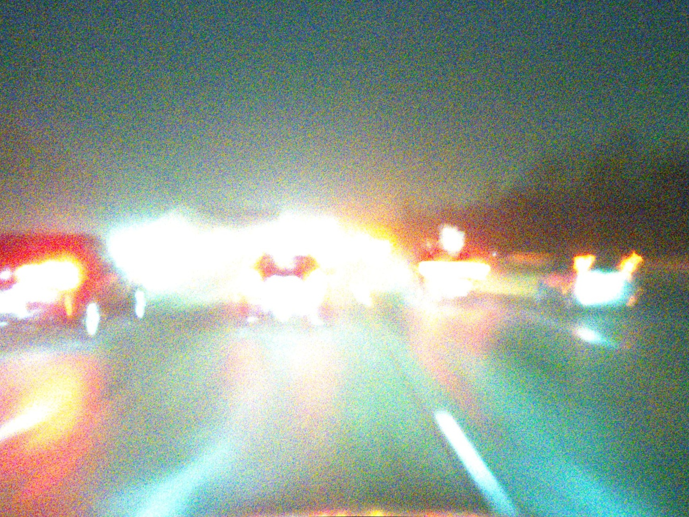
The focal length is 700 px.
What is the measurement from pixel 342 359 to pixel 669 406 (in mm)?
3887

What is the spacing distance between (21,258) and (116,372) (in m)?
1.85

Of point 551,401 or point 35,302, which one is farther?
point 35,302

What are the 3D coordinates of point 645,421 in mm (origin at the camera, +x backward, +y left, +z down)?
(-6093, -2659, 1372)

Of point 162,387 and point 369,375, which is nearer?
point 162,387

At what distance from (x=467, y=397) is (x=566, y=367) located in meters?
2.41

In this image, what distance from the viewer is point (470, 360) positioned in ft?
30.1

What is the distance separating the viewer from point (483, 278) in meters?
17.6

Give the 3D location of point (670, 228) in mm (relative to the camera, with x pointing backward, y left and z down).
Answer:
(-45268, -21441, -1910)

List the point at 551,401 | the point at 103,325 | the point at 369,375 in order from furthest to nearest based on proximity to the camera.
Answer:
the point at 103,325
the point at 369,375
the point at 551,401

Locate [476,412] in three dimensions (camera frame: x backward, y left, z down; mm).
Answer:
(-6301, -1200, 1331)

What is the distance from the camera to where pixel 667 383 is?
7.84 m

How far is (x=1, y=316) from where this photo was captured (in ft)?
27.7

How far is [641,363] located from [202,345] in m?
6.10

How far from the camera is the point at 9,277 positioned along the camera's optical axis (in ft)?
28.2

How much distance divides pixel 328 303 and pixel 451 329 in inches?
89.8

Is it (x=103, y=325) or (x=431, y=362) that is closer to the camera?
(x=431, y=362)

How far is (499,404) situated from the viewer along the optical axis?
669 centimetres

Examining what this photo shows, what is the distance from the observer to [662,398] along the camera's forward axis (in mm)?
7046

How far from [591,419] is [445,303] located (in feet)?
36.0

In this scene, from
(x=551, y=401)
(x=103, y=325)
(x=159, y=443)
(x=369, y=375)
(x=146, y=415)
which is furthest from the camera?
(x=103, y=325)

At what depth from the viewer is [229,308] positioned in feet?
37.4

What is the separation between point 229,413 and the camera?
6.18 metres
